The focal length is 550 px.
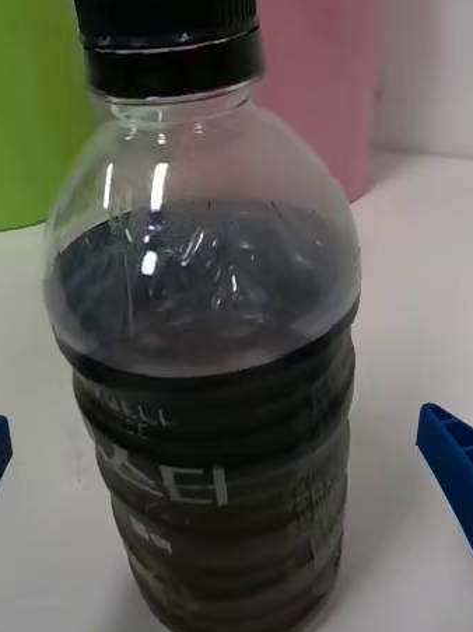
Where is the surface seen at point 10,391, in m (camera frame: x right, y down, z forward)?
(-0.107, 0.036, 0.260)

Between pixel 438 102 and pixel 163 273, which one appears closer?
pixel 163 273

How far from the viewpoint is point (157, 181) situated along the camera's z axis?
93mm

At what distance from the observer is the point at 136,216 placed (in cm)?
9.4

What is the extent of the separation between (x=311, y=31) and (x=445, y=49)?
6.15 inches

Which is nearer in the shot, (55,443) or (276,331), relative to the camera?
(276,331)

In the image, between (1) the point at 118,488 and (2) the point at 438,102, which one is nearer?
(1) the point at 118,488

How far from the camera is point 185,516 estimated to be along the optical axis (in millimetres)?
124

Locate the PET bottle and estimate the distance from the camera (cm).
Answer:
[205, 308], 9.4 cm

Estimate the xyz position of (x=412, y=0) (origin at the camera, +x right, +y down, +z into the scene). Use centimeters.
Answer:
(12.9, -23.1, 38.9)

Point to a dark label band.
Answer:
[210,477]

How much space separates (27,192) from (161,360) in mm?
326

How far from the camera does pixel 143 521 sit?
13.3 centimetres

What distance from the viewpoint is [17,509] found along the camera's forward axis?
0.690 feet

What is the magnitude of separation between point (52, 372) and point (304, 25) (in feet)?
0.758

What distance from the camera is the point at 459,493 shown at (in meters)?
0.121

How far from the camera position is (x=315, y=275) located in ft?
0.332

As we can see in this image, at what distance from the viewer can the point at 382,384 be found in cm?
25.3
